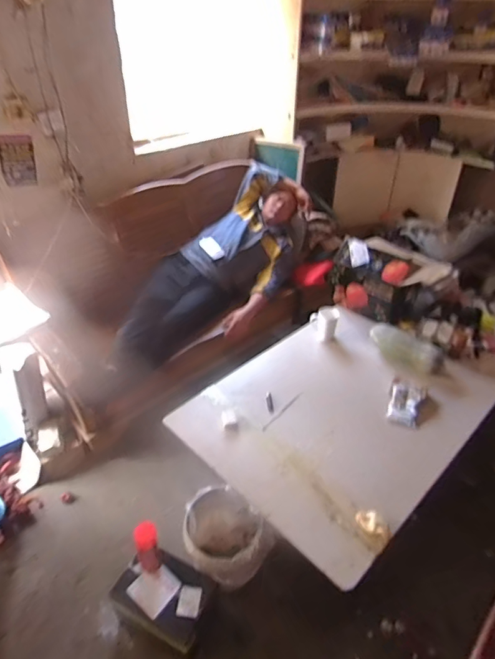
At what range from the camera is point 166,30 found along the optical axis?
2.14m

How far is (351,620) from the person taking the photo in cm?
139.8

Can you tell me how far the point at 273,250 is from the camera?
2308 mm

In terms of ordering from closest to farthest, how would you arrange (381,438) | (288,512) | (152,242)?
(288,512) → (381,438) → (152,242)

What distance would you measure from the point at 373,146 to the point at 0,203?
2.04 meters

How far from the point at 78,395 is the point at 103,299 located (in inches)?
22.51

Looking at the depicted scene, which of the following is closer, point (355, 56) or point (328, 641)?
point (328, 641)

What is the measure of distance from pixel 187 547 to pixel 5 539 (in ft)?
2.35

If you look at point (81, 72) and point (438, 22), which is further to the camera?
point (438, 22)

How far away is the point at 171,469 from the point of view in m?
1.87

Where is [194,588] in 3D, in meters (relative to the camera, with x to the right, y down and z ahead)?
(-0.159, 0.775, 1.310)

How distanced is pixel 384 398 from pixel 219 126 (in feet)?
5.96

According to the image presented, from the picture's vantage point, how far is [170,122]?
249.7 centimetres

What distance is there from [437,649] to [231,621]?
66.7cm

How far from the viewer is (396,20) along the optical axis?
2.17 m

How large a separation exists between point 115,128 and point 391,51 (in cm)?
148.2

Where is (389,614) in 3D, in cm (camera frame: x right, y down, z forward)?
(46.8, 93.6, 143.7)

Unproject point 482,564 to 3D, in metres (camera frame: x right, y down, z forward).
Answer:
(0.824, 0.824, 1.537)

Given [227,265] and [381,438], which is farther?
[227,265]

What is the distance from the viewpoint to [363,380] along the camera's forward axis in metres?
1.66

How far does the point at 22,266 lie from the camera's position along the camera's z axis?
194.0 cm

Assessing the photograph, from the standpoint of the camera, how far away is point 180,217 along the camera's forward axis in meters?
2.36

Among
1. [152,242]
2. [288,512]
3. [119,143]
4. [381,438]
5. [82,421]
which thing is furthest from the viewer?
[152,242]
